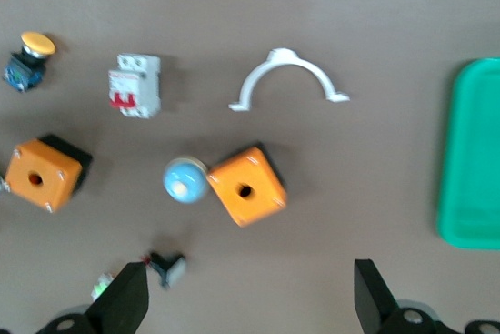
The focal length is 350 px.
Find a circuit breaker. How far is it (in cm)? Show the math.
Location: (135, 78)
Endpoints: (133, 53), (135, 116)
Size in the image = √((135 − 133)² + (116 − 53)²) = 63 px
Real size ≈ 8.1 cm
Depth = focal length × real size / size in the image = 350 × 8.1 / 63 = 45.0 cm
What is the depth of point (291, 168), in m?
0.512
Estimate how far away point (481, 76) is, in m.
0.442
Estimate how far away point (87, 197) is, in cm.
56.3
